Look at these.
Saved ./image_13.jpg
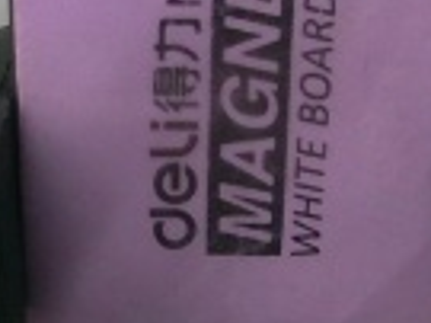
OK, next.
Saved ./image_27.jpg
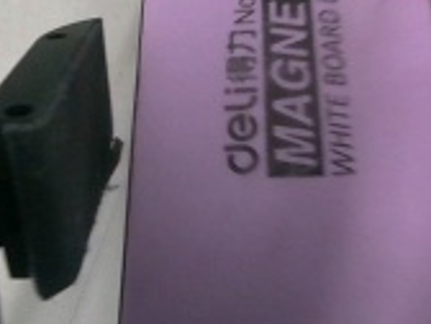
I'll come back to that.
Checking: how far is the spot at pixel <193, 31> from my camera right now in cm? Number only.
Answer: 10.0
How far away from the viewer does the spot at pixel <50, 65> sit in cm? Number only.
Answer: 9.3
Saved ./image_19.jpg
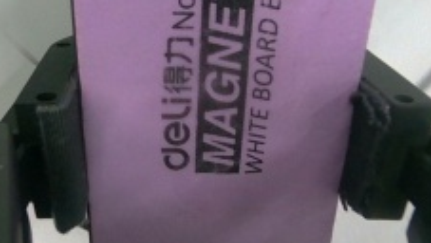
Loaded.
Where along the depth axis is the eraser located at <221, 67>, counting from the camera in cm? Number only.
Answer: 8.6
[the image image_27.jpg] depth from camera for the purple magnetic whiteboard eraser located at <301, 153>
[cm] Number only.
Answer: 9.4
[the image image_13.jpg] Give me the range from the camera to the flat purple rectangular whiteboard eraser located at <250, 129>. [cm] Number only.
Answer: 9.0
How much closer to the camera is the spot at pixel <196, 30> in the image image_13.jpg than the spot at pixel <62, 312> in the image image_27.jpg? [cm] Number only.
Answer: 8.2
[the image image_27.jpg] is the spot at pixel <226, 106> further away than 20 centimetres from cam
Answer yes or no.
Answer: No
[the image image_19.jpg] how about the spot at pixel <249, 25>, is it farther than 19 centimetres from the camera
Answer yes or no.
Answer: No
